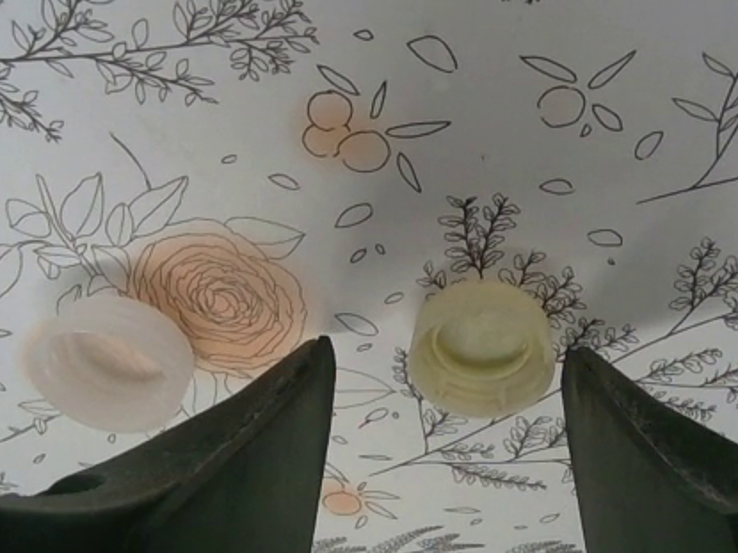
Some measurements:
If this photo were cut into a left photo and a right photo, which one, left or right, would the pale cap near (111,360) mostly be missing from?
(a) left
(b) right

(b)

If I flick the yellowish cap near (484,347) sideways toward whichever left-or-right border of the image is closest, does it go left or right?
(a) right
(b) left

(a)

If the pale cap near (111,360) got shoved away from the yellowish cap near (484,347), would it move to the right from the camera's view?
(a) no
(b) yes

(a)

